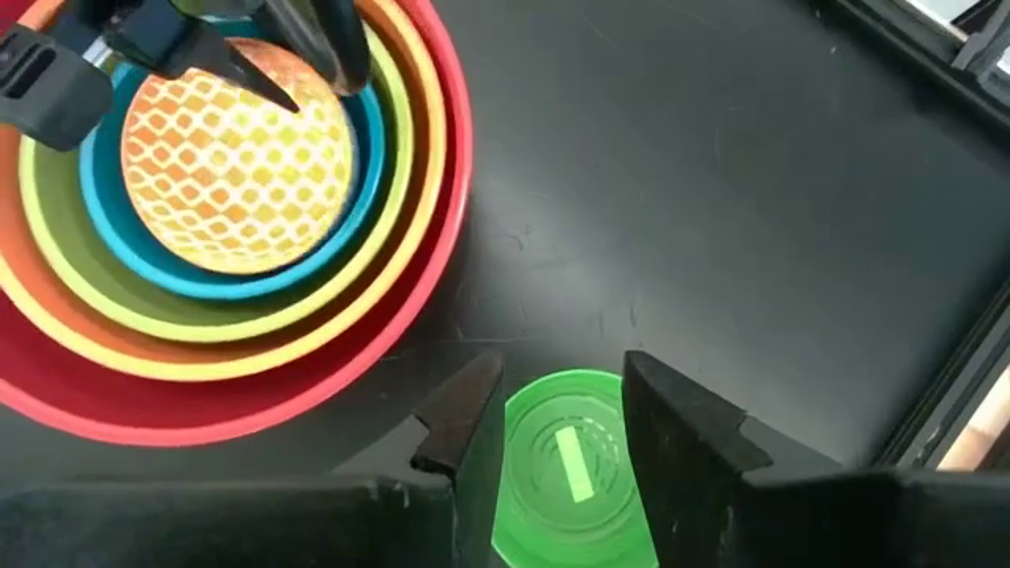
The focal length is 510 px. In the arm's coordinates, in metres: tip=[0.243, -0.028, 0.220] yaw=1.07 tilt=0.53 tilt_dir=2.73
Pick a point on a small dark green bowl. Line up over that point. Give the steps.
Small dark green bowl: pixel (570, 472)
Going straight down, the gripper lands at: (541, 372)
Offset right in the picture ≈ 0.018 m
Offset up in the picture ≈ -0.062 m
Picture right, in the arm's axes = (cos(yaw), sin(yaw)) = (cos(1.07), sin(1.07)) = (0.480, 0.877)
Picture up, in the arm's axes = (-sin(yaw), cos(yaw)) = (-0.877, 0.480)
Move = offset right * picture right + offset up * picture up = 0.018 * (0.480, 0.877) + (-0.062) * (-0.877, 0.480) = (0.063, -0.014) m
New position = tip + move = (0.243, -0.028) + (0.063, -0.014) = (0.306, -0.042) m
Distance to move = sqrt(0.063^2 + (-0.014)^2) = 0.065 m
Already lined up (within 0.02 m)? 0.065 >= 0.02, so no
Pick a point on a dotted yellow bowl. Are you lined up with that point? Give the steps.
Dotted yellow bowl: pixel (237, 150)
Going straight down, the gripper lands at: (541, 372)
Offset right in the picture ≈ -0.153 m
Offset up in the picture ≈ 0.108 m
Picture right, in the arm's axes = (cos(yaw), sin(yaw)) = (cos(1.07), sin(1.07)) = (0.480, 0.877)
Picture up, in the arm's axes = (-sin(yaw), cos(yaw)) = (-0.877, 0.480)
Move = offset right * picture right + offset up * picture up = -0.153 * (0.480, 0.877) + 0.108 * (-0.877, 0.480) = (-0.168, -0.082) m
New position = tip + move = (0.243, -0.028) + (-0.168, -0.082) = (0.075, -0.110) m
Distance to move = sqrt((-0.168)^2 + (-0.082)^2) = 0.187 m
Lined up (within 0.02 m)? 0.187 >= 0.02, so no
